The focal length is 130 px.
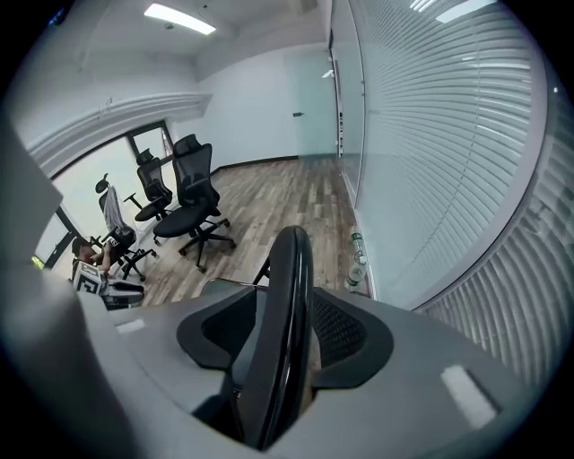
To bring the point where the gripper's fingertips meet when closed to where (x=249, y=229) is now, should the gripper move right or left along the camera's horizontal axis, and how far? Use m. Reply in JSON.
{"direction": "left", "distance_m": 0.381}

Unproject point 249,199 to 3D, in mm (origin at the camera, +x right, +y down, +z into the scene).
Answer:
(-527, -348, 1910)

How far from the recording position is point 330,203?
1.55m

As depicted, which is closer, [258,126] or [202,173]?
[202,173]

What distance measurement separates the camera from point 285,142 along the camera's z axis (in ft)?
9.09

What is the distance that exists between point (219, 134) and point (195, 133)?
0.57m

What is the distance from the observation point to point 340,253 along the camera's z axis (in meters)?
1.03

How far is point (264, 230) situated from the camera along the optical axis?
53.78 inches

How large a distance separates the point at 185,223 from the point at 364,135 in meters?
1.52

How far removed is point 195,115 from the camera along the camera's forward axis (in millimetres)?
2324

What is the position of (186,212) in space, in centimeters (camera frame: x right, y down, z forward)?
(-85.3, -8.9, 99.8)

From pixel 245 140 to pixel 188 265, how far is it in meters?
2.95

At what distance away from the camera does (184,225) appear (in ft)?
2.75

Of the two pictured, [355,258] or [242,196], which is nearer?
[355,258]

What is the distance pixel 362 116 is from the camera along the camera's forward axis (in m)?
0.81

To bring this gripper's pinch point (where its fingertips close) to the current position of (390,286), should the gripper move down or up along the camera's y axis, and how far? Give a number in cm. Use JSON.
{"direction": "down", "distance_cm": 26.1}

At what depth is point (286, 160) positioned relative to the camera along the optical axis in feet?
10.10

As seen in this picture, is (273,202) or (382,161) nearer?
(382,161)

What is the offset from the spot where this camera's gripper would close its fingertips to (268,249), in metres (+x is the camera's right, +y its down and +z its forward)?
(-0.147, 0.181, 1.069)

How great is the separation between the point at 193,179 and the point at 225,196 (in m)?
1.02

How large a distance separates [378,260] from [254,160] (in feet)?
10.98

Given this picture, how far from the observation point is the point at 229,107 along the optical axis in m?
2.34

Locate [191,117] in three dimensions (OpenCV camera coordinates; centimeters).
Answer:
(-217.5, -243.1, 224.0)

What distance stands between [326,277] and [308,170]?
2019mm

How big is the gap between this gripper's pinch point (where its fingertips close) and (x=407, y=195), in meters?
0.61

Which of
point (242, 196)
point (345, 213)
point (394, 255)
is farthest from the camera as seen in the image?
point (242, 196)

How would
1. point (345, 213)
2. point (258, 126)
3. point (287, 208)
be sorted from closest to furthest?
point (345, 213) < point (287, 208) < point (258, 126)
